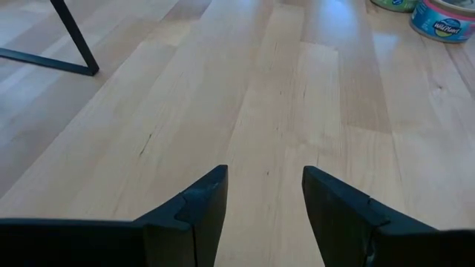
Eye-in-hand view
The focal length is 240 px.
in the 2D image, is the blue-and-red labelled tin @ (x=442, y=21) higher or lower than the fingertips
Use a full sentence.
The blue-and-red labelled tin @ (x=442, y=21) is higher in the 2D image.
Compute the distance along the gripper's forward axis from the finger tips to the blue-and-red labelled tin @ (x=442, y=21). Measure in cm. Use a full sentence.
Moving straight along its axis, the tool tip reaches the level of the blue-and-red labelled tin @ (x=442, y=21) after 23.4 cm.
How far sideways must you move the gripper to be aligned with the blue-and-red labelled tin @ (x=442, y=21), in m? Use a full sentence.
To line the gripper up with the blue-and-red labelled tin @ (x=442, y=21), it needs to move 0.243 m to the right.
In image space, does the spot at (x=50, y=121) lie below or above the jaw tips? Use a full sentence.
The spot at (x=50, y=121) appears above the jaw tips in the picture.
